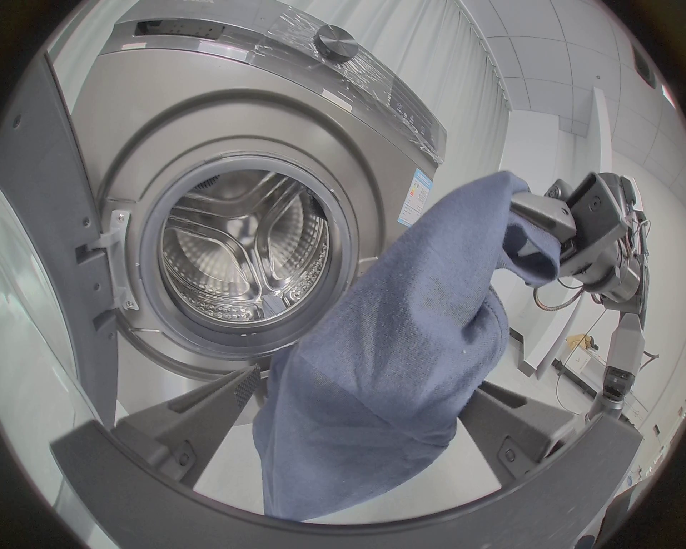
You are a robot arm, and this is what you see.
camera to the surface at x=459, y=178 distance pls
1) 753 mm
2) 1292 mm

2) 1292 mm

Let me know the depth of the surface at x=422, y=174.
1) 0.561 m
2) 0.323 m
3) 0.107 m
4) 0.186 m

2) 0.323 m

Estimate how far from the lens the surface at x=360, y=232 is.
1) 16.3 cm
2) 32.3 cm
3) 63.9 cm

2) 32.3 cm

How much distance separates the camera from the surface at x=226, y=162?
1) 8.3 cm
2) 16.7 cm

2) 16.7 cm

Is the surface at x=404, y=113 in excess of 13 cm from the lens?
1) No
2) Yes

2) Yes

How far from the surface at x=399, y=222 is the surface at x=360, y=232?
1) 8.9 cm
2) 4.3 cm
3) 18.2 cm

1) 8.9 cm

